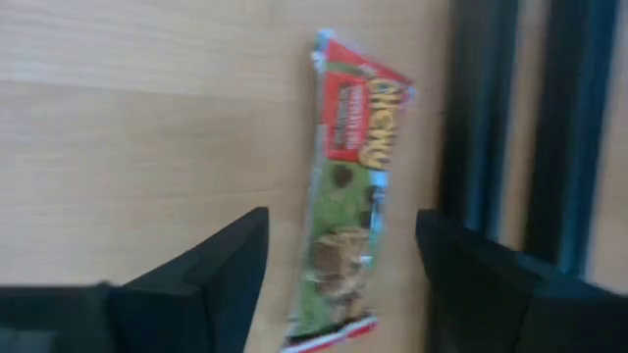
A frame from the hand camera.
(1) Which is further into the scene, point (433, 75) or point (53, 25)?
Solution: The more distant is point (433, 75).
(2) Point (112, 83): more than 6 cm from the lens or not? (yes/no)
Solution: Yes.
(3) I need to know: is point (283, 135) over 5 cm from the camera? (yes/no)
Solution: Yes.
(4) Please report the distance between the lens and point (146, 191).
Solution: 11.3 cm.
(5) What's the 3D distance point (433, 75) to point (53, 25)?
Solution: 14.2 cm
(6) Estimate how far from the lens point (118, 242) is.
Solution: Point (118, 242) sits about 11.2 cm away.
(7) Estimate the distance from the camera to point (284, 20).
Solution: Estimated at 12.0 cm.
